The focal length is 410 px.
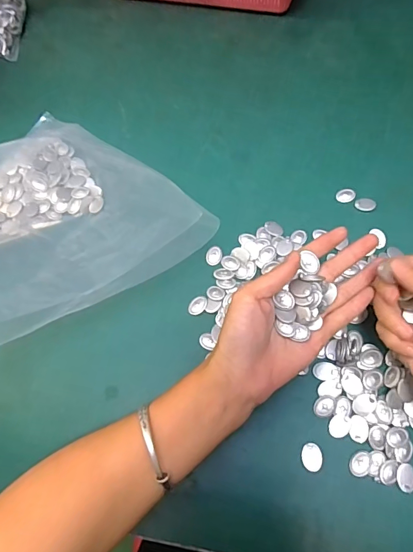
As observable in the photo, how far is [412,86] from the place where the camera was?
0.46m

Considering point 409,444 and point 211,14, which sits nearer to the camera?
point 409,444

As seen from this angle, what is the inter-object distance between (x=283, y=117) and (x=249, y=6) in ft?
0.64

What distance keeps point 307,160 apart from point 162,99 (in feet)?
0.62

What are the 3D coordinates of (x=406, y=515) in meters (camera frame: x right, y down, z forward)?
(0.145, 0.174, 0.302)

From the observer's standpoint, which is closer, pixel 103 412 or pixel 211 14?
pixel 103 412

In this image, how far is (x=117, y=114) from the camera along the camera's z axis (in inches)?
18.45

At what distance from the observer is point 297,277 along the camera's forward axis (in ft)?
1.04

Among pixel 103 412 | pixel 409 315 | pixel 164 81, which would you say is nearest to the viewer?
pixel 409 315

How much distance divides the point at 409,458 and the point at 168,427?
18.6cm

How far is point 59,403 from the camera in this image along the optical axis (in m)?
0.35

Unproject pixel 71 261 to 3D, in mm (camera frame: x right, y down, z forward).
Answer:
(-112, -12, 341)

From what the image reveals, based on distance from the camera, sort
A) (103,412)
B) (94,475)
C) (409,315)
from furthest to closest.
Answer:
(103,412) > (409,315) > (94,475)

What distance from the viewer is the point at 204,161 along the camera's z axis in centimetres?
43.8

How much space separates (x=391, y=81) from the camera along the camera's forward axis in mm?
465

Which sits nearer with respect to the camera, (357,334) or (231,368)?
(231,368)

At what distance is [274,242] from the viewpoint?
38.9 cm

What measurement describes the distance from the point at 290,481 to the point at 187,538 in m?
0.09

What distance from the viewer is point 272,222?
1.307ft

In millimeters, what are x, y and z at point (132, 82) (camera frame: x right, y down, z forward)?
(-90, -235, 488)

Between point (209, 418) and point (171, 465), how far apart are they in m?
0.04

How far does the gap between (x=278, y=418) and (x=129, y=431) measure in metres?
0.12

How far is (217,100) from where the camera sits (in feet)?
1.55
